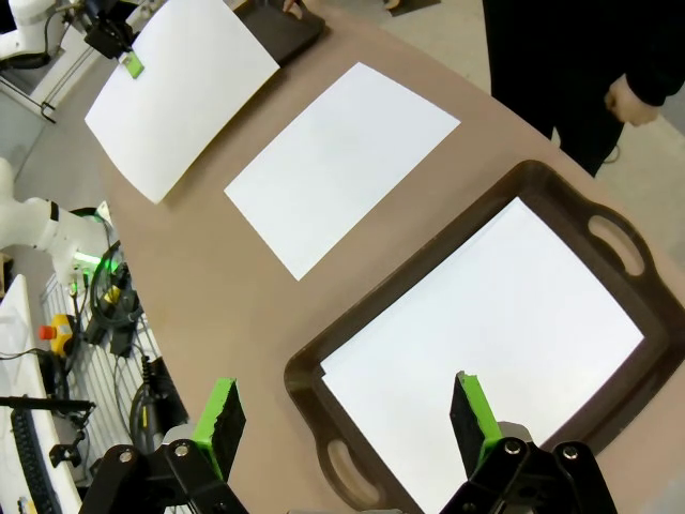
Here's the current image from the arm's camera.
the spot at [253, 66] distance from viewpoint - 0.495 m
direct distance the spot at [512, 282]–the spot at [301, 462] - 0.314 m
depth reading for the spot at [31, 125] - 2.933 m
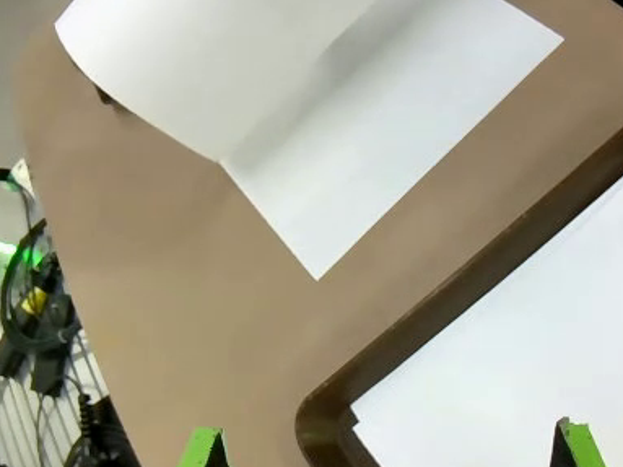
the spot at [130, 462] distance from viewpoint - 0.654 m
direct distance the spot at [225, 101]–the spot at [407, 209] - 0.167 m
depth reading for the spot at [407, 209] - 0.467 m
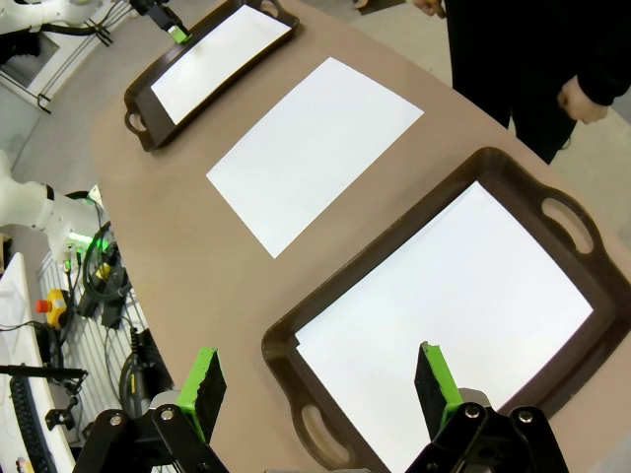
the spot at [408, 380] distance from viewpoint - 0.377 m
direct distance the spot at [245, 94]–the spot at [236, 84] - 0.044 m
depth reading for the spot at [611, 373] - 0.292 m
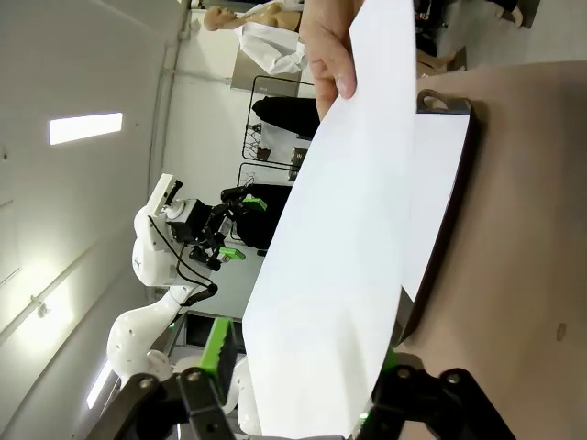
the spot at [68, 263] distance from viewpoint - 2.346 m
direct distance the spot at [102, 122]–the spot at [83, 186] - 0.612 m
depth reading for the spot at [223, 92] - 3.848 m
